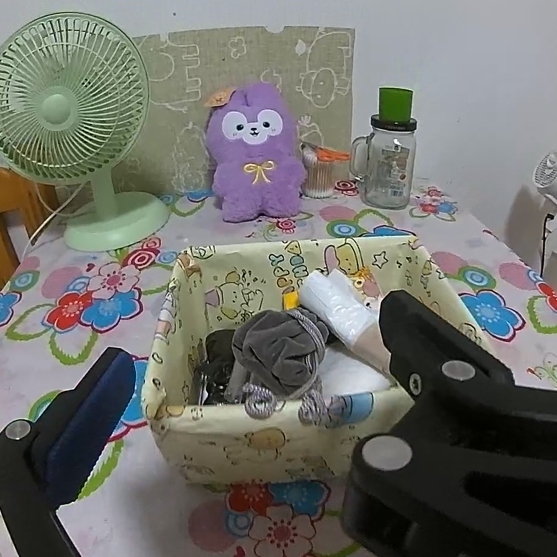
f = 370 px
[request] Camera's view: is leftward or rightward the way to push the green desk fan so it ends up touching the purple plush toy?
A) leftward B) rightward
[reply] B)
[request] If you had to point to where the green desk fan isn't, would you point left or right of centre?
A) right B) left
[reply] A)
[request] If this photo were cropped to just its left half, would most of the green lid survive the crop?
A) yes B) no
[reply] B)
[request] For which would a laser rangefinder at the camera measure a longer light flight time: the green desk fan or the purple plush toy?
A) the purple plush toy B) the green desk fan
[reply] A)
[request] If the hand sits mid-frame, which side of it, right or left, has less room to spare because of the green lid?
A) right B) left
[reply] A)
